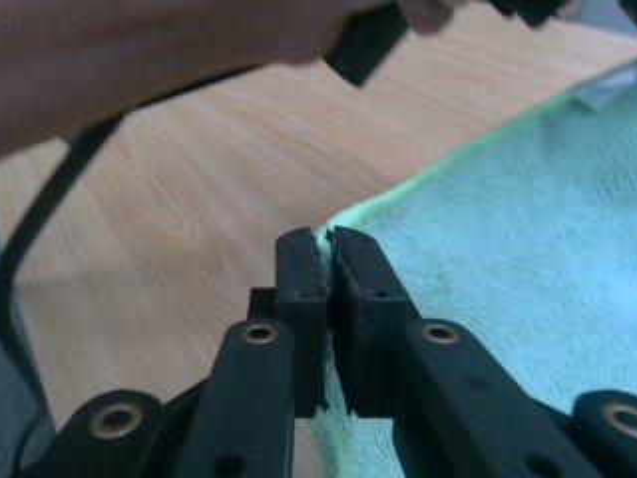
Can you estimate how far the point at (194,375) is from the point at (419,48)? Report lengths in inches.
roughly 16.3 in
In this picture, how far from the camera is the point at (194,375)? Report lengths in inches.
roughly 7.6 in
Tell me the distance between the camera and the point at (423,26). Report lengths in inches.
roughly 6.4 in
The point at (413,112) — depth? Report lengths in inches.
roughly 14.4 in
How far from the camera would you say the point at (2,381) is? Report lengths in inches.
roughly 34.5 in
